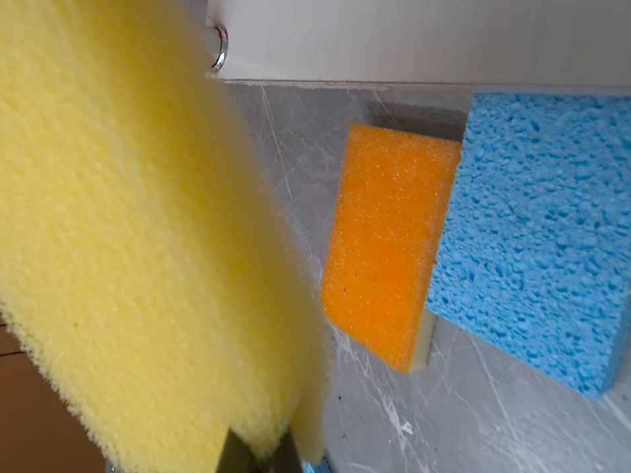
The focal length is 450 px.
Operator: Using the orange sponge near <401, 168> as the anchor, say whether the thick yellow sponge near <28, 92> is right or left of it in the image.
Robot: Left
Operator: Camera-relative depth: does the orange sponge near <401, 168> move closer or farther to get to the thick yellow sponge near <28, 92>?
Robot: Closer
